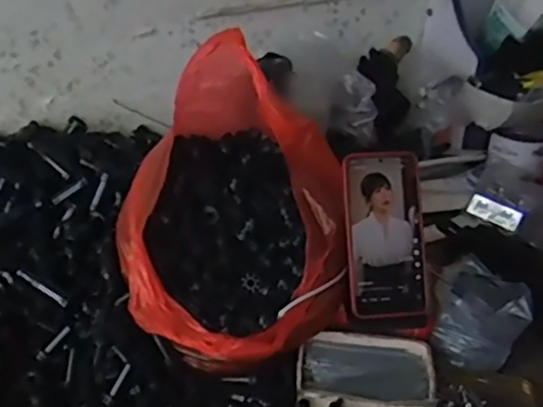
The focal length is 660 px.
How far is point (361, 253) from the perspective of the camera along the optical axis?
65.0 centimetres

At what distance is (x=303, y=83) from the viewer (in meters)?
0.86

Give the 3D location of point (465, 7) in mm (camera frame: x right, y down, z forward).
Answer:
(302, -307, 1019)

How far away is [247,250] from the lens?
2.122 feet

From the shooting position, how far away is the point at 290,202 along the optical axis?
2.178ft

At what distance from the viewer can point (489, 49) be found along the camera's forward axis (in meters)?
1.07

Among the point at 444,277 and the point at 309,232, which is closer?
the point at 309,232

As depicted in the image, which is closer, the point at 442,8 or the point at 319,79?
the point at 319,79

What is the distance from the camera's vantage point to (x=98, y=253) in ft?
2.23

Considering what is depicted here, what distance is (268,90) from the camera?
64.9cm

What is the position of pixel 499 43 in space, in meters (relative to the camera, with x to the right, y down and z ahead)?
(0.369, -0.259, 1.052)

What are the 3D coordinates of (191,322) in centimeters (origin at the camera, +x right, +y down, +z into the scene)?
(-7.2, 10.6, 59.1)

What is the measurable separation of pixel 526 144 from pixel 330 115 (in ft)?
1.00

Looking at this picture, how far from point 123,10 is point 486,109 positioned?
512 mm

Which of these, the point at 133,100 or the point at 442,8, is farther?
the point at 442,8

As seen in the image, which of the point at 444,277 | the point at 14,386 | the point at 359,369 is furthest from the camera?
the point at 444,277

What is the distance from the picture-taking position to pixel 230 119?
2.462ft

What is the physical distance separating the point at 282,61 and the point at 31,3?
298 millimetres

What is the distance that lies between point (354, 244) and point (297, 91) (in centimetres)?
29.5

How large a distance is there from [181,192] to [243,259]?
9.5 centimetres

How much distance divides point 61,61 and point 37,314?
0.33 meters

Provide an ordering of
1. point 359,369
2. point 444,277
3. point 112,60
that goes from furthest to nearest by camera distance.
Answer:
point 112,60 > point 444,277 > point 359,369

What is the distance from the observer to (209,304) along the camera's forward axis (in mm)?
621
